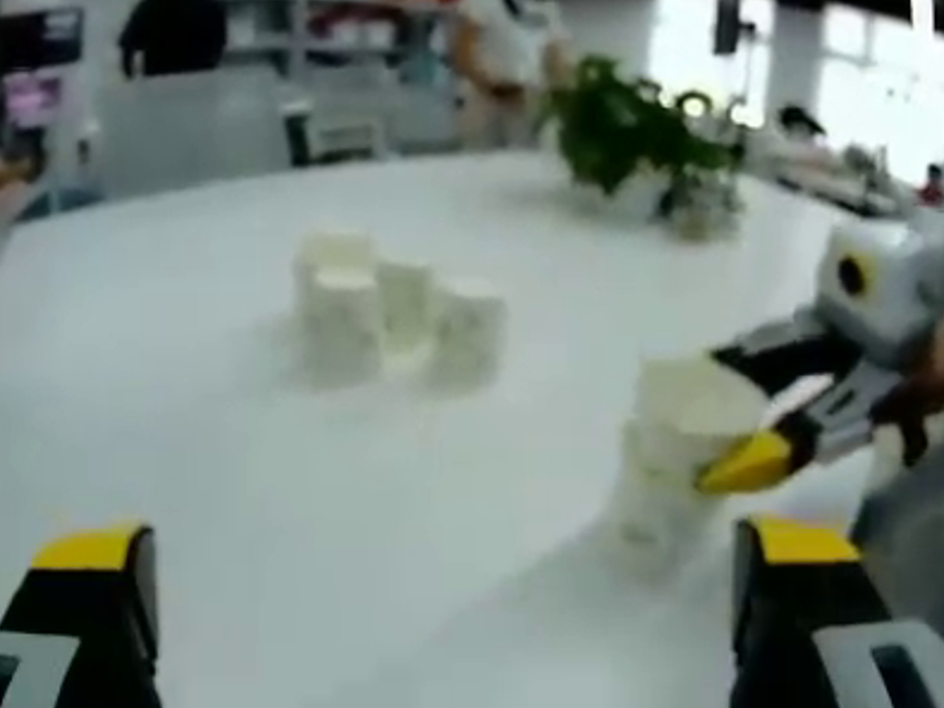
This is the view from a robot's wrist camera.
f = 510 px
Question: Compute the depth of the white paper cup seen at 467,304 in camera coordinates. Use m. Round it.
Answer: 0.39 meters or so.

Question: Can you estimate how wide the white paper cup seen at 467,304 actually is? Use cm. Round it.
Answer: It measures about 5 centimeters.

